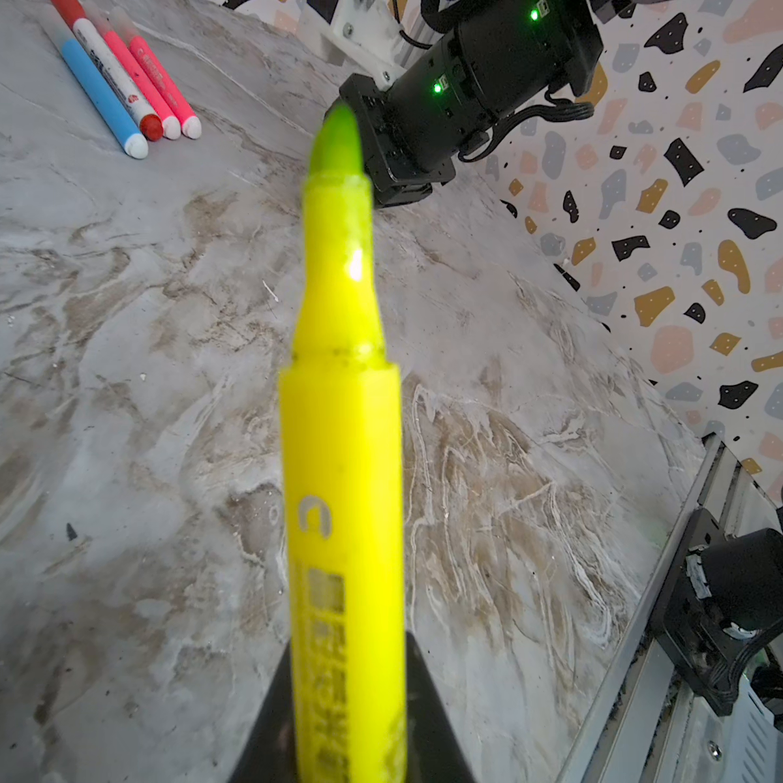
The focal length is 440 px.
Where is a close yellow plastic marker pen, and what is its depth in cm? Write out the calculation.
Position in the image: (365, 699)
Endpoints: (282, 445), (401, 443)
Apparent size = √((401 - 282)² + (445 - 443)²) = 119 px
Physical size ≈ 1.4 cm
Distance from the camera = focal length · physical size / apparent size = 440 · 1.4 / 119 = 5.2 cm
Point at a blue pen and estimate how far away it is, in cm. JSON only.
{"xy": [69, 47], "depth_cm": 30.7}
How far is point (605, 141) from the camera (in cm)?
61.4
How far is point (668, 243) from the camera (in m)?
0.59
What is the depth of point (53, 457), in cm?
18.2
